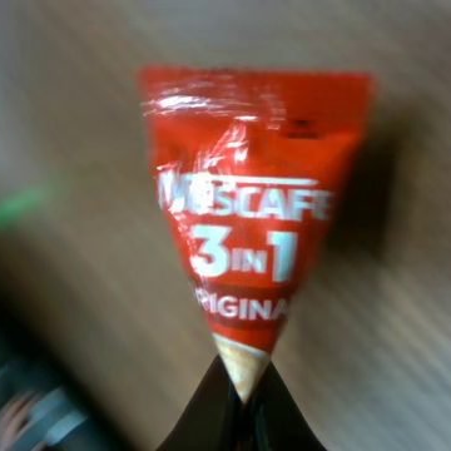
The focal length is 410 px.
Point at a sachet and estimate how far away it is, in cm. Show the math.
Pixel: (254, 214)
Endpoints: (245, 399), (255, 70)
Size in the image = sqrt((255 - 245)^2 + (399 - 70)^2) = 329 px
True size: about 5.6 cm
Depth = focal length * true size / size in the image = 410 * 5.6 / 329 = 7.0 cm
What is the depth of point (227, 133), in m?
0.064
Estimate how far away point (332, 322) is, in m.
0.113
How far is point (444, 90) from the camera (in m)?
0.071
